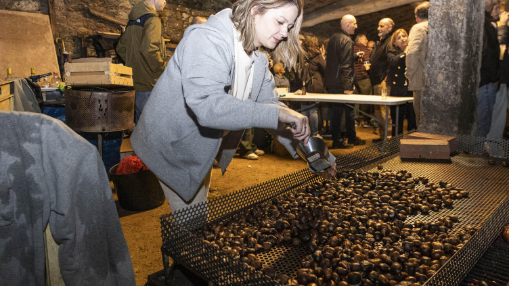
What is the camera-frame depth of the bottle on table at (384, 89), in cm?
500.8
